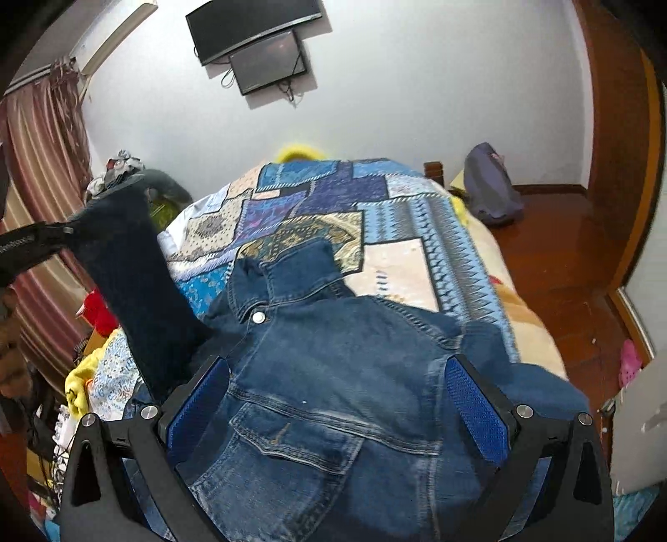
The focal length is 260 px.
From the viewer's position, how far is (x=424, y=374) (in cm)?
19.2

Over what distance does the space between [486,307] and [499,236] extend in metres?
1.174

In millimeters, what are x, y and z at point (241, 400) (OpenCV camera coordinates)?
(-103, 130, 242)

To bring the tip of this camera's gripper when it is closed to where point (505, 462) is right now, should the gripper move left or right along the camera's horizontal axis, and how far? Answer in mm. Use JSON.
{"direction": "right", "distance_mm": 44}

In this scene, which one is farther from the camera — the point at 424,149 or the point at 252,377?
the point at 424,149

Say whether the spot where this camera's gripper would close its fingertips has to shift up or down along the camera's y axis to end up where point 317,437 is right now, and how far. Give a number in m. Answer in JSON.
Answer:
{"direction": "down", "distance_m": 0.094}

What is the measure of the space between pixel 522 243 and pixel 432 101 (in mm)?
924

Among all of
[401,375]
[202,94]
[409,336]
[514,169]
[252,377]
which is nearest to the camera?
[401,375]

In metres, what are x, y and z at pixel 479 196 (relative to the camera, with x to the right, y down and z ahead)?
(0.794, -0.465, 1.206)

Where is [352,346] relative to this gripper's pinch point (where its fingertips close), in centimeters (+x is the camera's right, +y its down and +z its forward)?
(1.5, 2.9, 12.1)

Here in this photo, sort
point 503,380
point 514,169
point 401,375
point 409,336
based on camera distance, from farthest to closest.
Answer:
point 514,169
point 409,336
point 401,375
point 503,380

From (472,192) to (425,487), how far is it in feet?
4.805

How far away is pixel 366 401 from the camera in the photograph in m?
0.198

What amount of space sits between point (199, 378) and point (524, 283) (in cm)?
120.5

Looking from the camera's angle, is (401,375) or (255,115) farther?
(255,115)

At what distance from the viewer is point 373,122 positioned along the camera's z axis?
48.93 inches

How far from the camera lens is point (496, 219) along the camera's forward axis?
1.163m

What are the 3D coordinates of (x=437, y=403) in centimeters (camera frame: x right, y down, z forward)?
(7.8, 9.5, 17.1)

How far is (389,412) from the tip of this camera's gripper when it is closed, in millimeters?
98

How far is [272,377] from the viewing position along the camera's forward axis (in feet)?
0.846

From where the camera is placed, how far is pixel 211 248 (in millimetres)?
628

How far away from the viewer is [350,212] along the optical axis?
0.481 m

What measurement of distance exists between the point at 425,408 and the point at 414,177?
1.830 ft

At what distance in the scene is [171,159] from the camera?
1388mm

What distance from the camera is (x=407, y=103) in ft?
3.727

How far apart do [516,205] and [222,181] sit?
184.5 cm

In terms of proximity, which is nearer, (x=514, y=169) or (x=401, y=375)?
(x=401, y=375)
